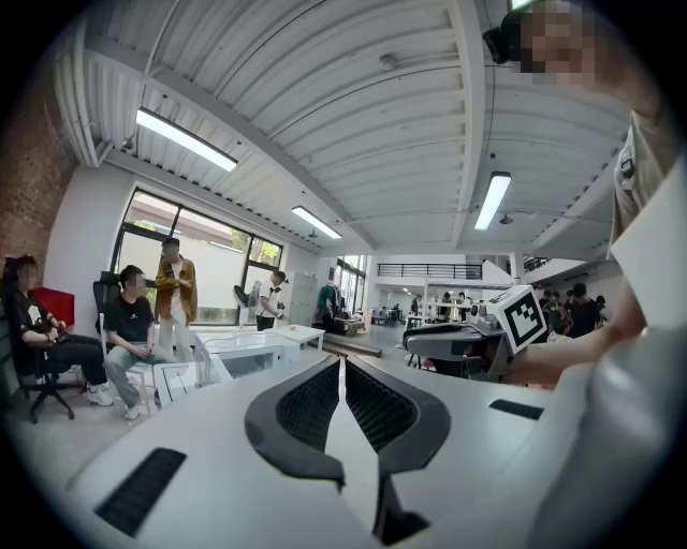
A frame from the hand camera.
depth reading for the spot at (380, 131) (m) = 1.27
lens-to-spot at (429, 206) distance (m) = 2.38
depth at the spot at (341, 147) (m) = 1.53
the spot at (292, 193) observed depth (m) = 2.50
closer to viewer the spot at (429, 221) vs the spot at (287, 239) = spot at (429, 221)
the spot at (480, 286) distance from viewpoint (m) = 2.71
